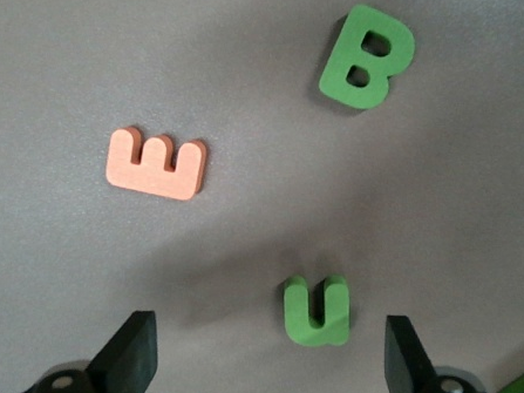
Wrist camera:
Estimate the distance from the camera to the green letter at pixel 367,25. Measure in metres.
0.146 m.

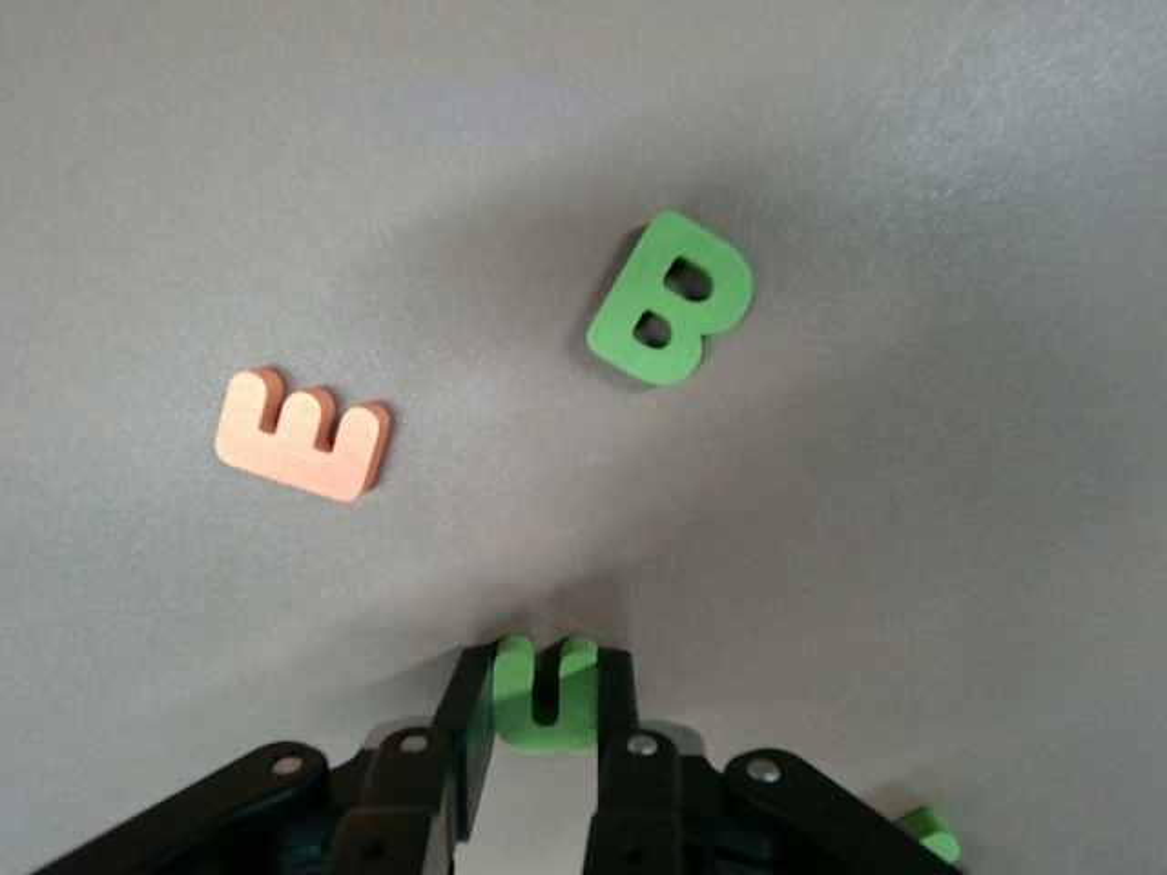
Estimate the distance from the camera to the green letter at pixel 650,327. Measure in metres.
0.145 m.

